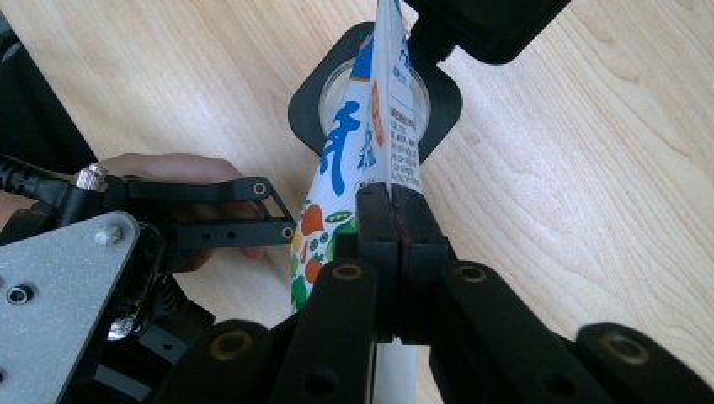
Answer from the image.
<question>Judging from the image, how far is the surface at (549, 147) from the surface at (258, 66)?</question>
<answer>22.2 cm</answer>
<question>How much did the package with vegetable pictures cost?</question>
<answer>I can't tell the price of the package from this photo.</answer>
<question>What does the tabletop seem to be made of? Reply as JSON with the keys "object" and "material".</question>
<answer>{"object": "tabletop", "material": "wood or wood-look laminate"}</answer>
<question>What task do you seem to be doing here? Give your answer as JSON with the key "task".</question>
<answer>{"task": "gripping a printed package over a table"}</answer>
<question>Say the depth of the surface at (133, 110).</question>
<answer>27.7 cm</answer>
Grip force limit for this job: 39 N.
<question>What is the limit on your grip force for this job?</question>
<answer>My grip force limit for this job is 39 N.</answer>
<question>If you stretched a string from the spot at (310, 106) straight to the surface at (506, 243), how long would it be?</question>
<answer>17.4 cm</answer>
